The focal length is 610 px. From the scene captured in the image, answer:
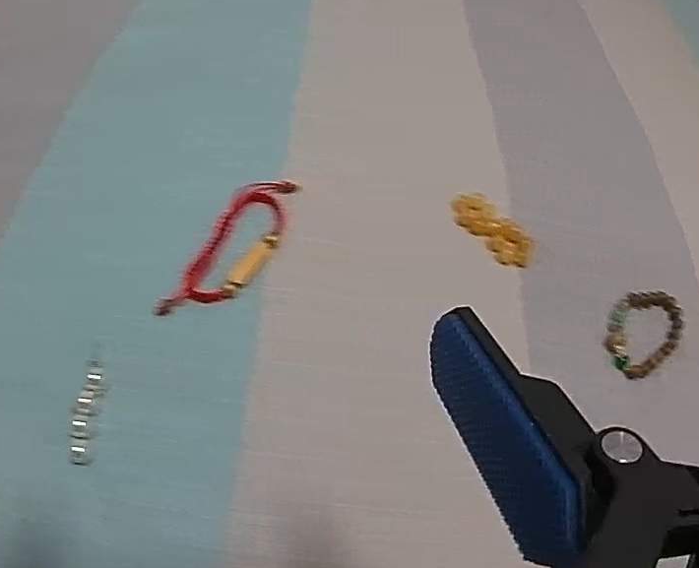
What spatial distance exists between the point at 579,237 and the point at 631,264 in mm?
43

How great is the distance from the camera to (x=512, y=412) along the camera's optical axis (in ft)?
0.309

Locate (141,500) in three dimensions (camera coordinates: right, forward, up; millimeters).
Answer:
(-87, 253, -102)

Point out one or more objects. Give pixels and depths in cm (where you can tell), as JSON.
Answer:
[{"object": "silver bead strand", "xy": [85, 418]}, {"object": "yellow bead bracelet", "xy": [493, 231]}, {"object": "striped bed", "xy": [375, 0], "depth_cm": 50.1}, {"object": "brown bead bracelet", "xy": [646, 335]}, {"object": "gold tube", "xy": [251, 264], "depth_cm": 31.7}]

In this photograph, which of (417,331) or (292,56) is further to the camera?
(292,56)

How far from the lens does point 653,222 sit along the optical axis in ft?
1.329

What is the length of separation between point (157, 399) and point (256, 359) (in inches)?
2.05

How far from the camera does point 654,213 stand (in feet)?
1.349

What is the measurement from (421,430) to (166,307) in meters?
0.143

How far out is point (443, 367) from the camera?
0.122 meters

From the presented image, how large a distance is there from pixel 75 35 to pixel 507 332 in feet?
1.235

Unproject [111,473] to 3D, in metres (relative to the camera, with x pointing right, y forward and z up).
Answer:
(-0.102, 0.256, -0.092)

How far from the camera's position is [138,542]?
0.244 metres

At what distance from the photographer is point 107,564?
235mm

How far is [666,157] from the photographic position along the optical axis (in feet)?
1.480

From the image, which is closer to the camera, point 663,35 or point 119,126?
point 119,126

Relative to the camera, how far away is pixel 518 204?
1.273 feet
